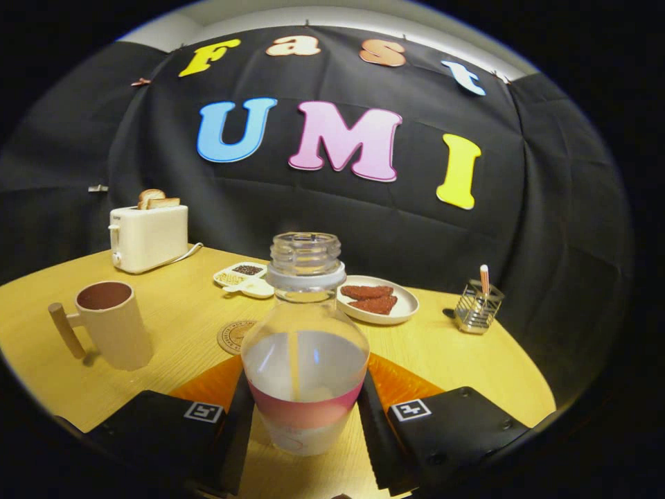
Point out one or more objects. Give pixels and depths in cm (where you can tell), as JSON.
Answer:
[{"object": "wire holder", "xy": [479, 305]}, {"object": "wooden table", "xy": [177, 318], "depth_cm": 27.7}, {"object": "white toaster", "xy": [149, 238], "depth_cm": 40.3}, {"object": "cup", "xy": [110, 321]}, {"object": "bottle", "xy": [304, 346], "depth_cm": 8.4}, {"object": "small divided dish", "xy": [242, 276], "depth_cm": 48.1}]

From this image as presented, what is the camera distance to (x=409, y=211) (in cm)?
69.4

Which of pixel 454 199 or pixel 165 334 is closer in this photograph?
pixel 165 334

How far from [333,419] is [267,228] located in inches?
27.40

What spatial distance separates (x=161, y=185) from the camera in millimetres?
700

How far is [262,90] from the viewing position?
0.615m

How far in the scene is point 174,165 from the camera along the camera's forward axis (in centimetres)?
68.2

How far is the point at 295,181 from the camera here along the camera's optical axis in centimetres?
68.8

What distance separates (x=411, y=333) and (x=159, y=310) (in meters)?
0.443

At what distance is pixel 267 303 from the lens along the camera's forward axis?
383 mm

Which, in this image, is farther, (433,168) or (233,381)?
(433,168)

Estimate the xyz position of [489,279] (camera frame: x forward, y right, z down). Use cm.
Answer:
(72.9, 62.0, 12.5)

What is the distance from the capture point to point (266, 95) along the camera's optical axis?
620 millimetres

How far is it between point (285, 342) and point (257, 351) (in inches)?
0.59

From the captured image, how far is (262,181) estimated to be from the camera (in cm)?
69.0

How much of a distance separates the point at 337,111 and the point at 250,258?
0.633 meters

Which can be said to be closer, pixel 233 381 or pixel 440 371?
pixel 233 381

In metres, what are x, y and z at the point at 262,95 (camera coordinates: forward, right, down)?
(0.621, -0.235, -0.656)
